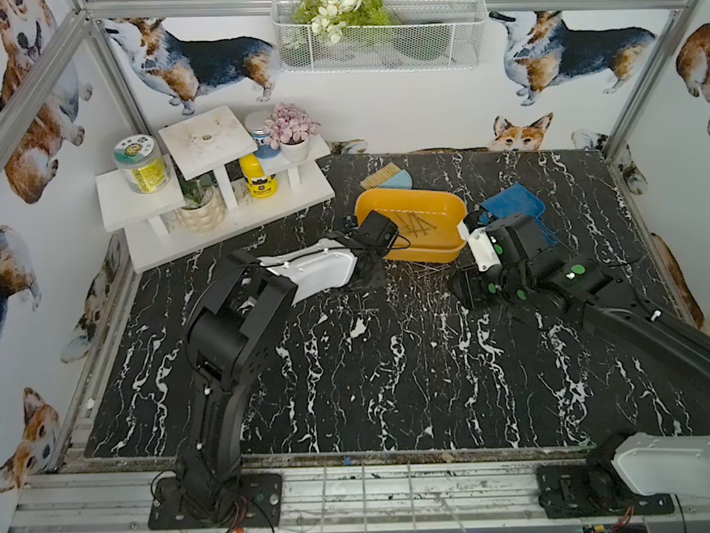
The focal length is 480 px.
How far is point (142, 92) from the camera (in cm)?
110.7
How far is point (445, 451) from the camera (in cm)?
80.5
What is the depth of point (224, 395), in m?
0.555
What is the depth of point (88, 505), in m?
0.763
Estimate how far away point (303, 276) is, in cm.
59.6
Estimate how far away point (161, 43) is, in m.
1.022
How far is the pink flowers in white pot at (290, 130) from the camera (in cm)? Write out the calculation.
Actual size ≈ 9.5 cm
Opposite edges: (276, 150), (303, 111)
Size in the image = √((303 − 276)² + (150 − 111)²) = 47 px
Distance from the camera = focal length × actual size ÷ size in the image = 480 × 9.5 ÷ 47 = 97.0 cm
